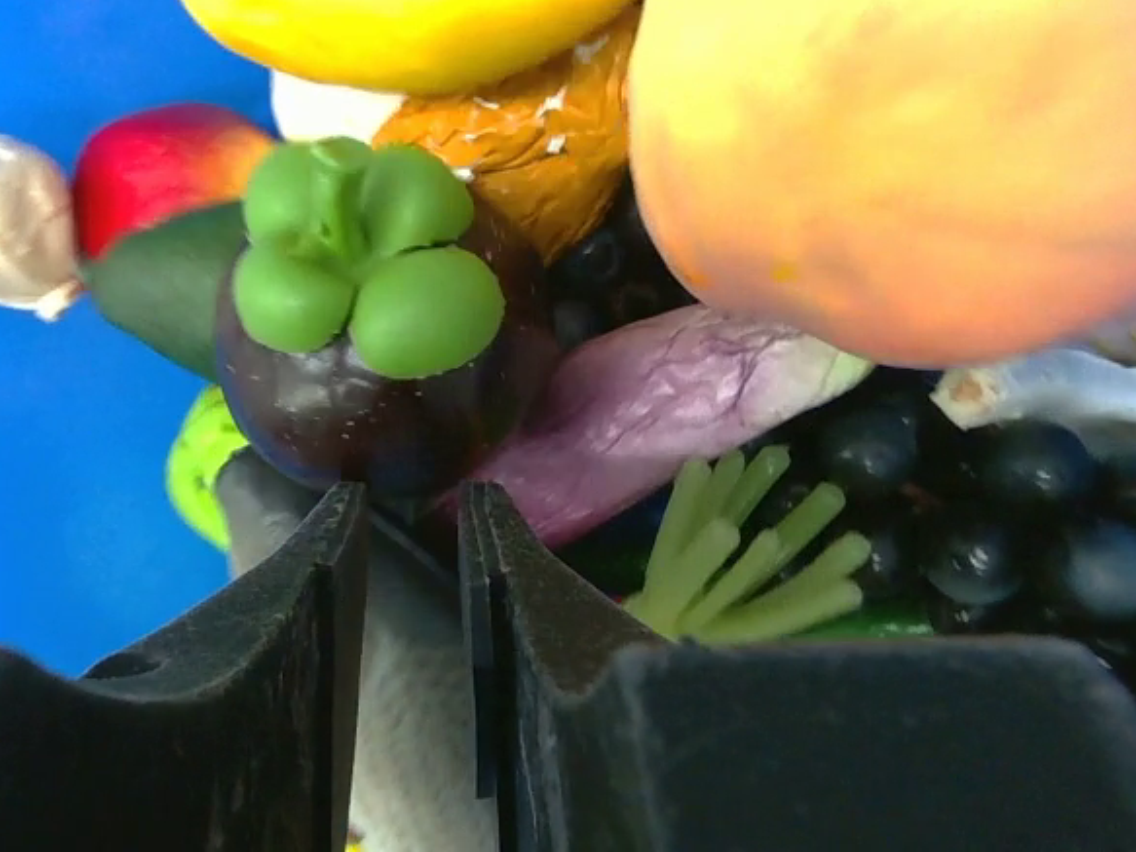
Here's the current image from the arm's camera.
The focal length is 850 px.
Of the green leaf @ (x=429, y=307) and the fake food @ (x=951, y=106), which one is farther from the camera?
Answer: The green leaf lies farther out.
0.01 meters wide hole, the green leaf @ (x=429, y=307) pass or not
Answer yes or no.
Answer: no
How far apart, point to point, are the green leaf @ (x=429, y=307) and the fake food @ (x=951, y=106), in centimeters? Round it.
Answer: It's about 7 centimeters.
